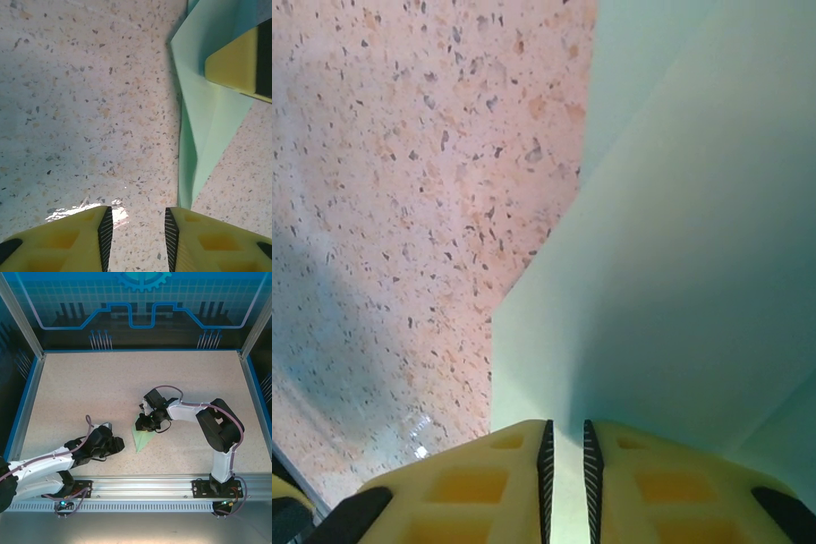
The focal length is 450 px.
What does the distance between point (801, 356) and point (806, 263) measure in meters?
0.015

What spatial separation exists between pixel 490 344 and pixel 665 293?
56mm

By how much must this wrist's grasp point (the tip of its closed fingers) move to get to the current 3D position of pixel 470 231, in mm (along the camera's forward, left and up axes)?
(17, 23, 45)

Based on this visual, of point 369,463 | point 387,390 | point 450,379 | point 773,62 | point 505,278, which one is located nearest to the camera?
point 773,62

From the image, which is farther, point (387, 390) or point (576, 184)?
point (387, 390)

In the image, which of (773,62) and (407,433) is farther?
(407,433)

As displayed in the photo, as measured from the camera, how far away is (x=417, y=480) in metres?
0.065

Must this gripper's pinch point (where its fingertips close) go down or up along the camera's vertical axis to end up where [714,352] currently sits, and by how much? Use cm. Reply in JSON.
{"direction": "up", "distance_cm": 2.2}

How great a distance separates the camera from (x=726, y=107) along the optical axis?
0.064 meters

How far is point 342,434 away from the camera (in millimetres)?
218

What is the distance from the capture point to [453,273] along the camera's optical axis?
119 mm

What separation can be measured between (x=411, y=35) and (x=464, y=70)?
18mm

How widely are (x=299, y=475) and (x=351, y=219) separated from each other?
242 millimetres

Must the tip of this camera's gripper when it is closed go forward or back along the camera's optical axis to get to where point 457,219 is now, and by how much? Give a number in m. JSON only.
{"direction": "forward", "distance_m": 0.019}

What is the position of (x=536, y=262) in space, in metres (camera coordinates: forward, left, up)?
(0.098, 0.002, 0.002)

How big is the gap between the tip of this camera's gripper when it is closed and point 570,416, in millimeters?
10

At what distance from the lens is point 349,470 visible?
22.9cm

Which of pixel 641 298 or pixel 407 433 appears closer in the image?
pixel 641 298

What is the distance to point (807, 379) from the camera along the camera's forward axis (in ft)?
0.224

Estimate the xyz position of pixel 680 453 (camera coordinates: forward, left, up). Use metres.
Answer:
(0.071, -0.022, -0.030)

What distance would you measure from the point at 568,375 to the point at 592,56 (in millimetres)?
65

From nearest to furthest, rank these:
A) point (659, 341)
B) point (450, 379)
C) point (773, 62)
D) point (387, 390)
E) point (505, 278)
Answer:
point (773, 62)
point (659, 341)
point (505, 278)
point (450, 379)
point (387, 390)

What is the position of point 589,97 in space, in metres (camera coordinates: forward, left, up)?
(0.078, -0.008, 0.031)

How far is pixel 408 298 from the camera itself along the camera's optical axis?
0.452ft

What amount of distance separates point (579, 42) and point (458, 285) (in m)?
0.068

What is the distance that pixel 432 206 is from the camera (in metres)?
0.116

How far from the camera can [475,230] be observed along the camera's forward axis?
0.108 m
